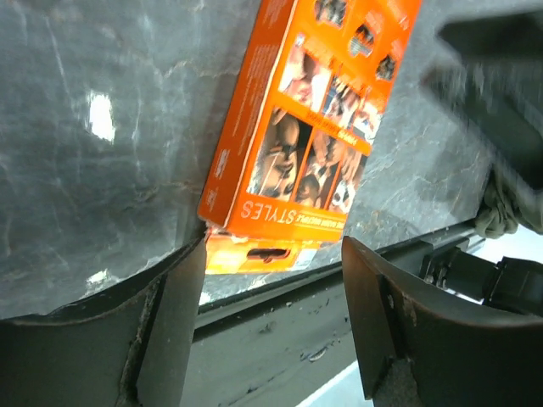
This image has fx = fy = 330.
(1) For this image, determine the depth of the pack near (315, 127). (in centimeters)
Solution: Approximately 16.6 centimeters.
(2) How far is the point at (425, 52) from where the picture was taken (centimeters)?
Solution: Approximately 28.1 centimeters.
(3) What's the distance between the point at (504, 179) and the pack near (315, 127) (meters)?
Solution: Approximately 0.550 meters.
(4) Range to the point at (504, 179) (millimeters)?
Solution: Approximately 569 millimeters.
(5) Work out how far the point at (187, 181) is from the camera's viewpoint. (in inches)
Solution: Approximately 6.0 inches.
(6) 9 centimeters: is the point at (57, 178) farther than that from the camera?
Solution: Yes.
